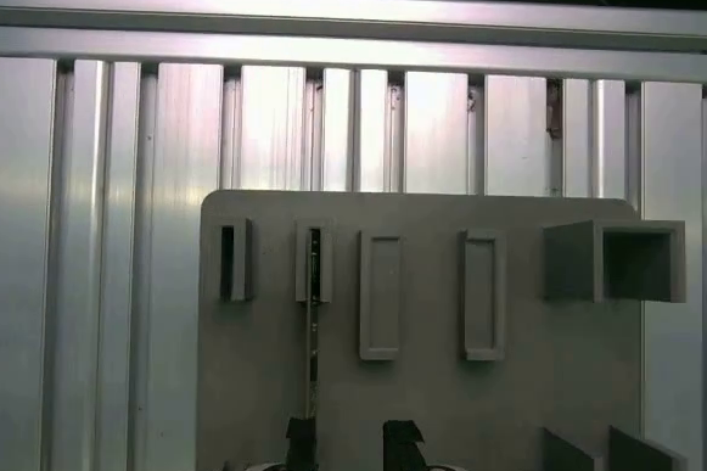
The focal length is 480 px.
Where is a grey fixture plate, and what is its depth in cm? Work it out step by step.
Pixel: (565, 377)
Edge pixels: (198, 361), (638, 370)
Apparent size = √((638 - 198)² + (370 - 361)²) = 440 px
True size ≈ 20.7 cm
Depth = focal length × true size / apparent size = 480 × 20.7 / 440 = 22.6 cm
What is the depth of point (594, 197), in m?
0.23
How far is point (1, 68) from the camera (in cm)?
22.8
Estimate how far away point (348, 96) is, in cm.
23.5
